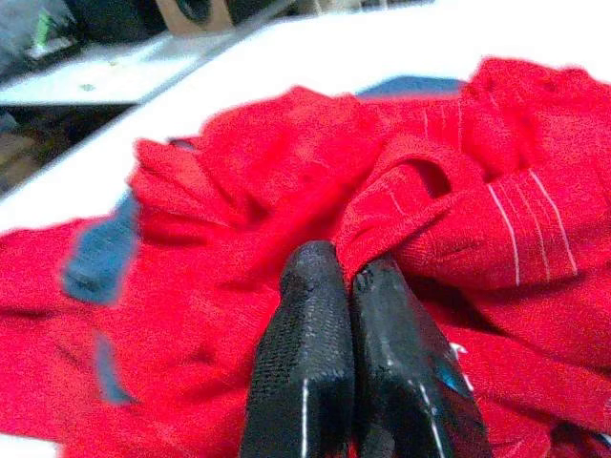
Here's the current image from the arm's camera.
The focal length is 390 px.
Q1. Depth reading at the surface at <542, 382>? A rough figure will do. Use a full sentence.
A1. The depth at the surface at <542, 382> is 10 centimeters.

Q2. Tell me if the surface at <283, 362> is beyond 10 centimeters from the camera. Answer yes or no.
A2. no

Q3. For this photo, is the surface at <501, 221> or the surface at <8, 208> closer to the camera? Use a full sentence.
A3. Comparing how far the surface at <501, 221> and the surface at <8, 208> are from the camera, the nearer is the surface at <501, 221>.

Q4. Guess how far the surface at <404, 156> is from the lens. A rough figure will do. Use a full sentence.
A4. The range from the camera to the surface at <404, 156> is 11 centimeters.

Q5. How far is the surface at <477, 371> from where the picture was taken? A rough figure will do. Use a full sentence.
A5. In camera coordinates, the surface at <477, 371> has a depth of 10 centimeters.

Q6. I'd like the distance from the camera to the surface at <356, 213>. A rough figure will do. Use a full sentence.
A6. The distance between the lens and the surface at <356, 213> is 9 centimeters.

